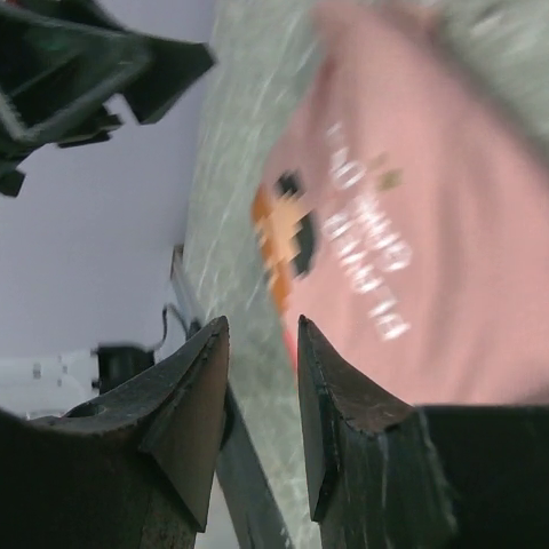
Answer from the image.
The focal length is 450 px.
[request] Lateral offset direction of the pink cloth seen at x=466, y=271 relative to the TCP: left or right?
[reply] Right.
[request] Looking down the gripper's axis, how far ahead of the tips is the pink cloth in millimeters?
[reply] 42 millimeters.
